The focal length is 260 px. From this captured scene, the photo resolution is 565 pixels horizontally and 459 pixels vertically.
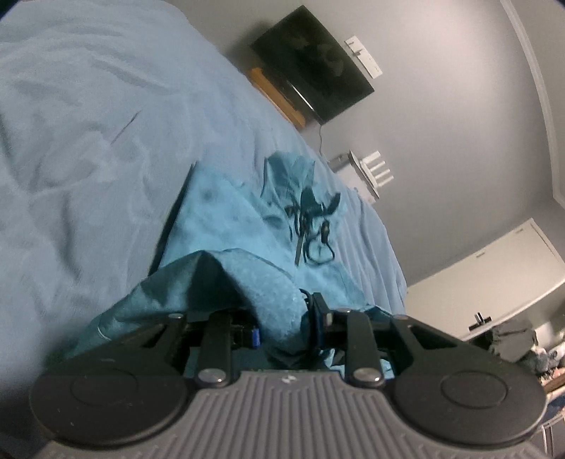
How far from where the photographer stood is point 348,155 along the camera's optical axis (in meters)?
1.850

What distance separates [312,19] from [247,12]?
474 mm

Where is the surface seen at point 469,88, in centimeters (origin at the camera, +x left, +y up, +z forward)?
(-142.7, 114.3, 142.9)

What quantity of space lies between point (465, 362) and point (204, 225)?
34.4 cm

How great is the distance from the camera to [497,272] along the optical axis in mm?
2030

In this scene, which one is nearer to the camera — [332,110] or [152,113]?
[152,113]

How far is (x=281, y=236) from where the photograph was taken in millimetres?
535

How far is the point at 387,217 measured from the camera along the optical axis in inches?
86.43

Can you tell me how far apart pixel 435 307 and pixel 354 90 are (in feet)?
7.189

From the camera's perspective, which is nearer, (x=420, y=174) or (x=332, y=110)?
(x=332, y=110)

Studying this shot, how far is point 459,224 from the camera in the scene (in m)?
2.178

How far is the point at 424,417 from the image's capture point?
1.58 inches

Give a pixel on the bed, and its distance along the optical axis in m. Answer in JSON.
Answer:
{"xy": [77, 134], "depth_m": 0.230}

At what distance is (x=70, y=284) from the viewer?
0.590 feet

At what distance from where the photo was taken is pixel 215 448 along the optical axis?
0.119 ft

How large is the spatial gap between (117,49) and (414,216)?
2.375 m

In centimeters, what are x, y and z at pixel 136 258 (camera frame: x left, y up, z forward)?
(16.8, -2.6, 26.0)

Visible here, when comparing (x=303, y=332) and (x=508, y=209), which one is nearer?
(x=303, y=332)
